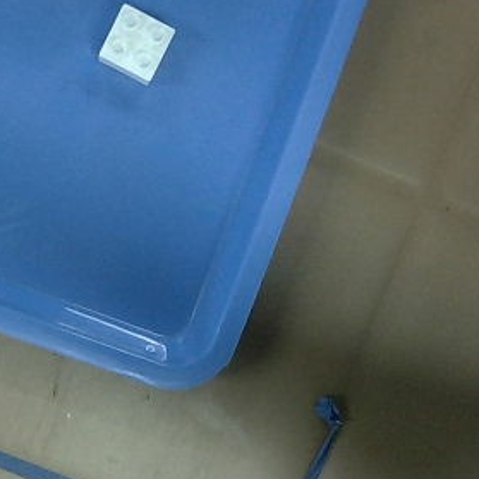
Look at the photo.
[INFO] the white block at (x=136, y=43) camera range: 43.1 centimetres
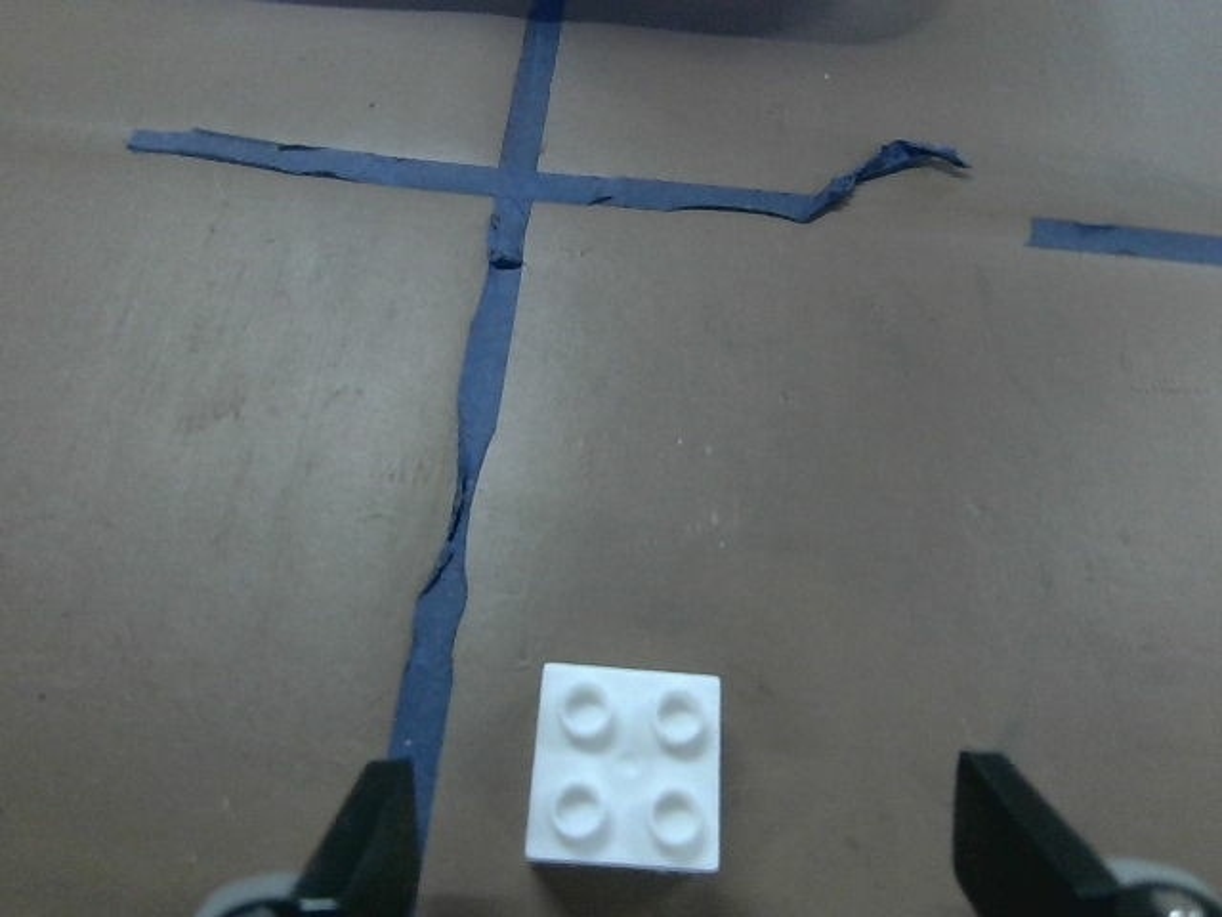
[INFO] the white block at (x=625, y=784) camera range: 15.0 centimetres
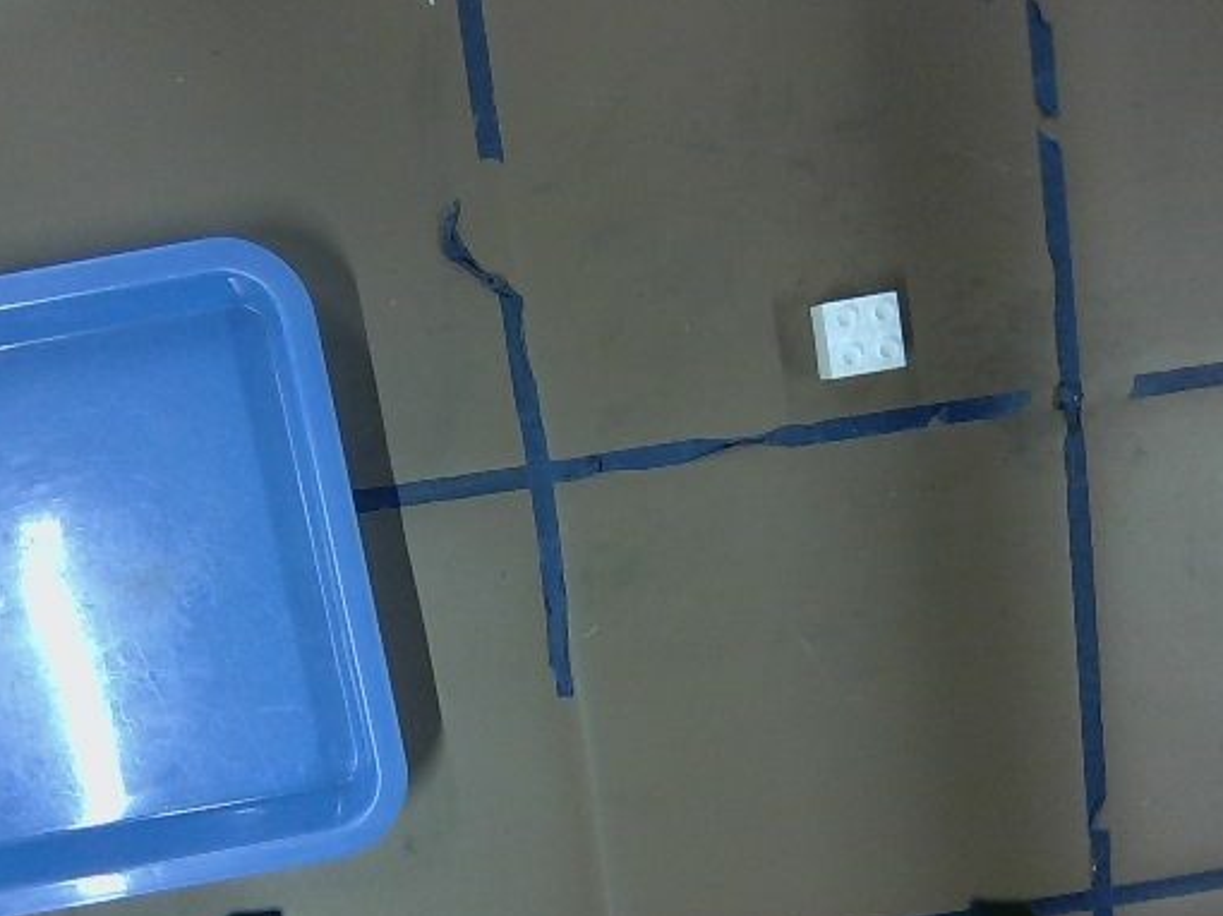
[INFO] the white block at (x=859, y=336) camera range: 46.5 centimetres
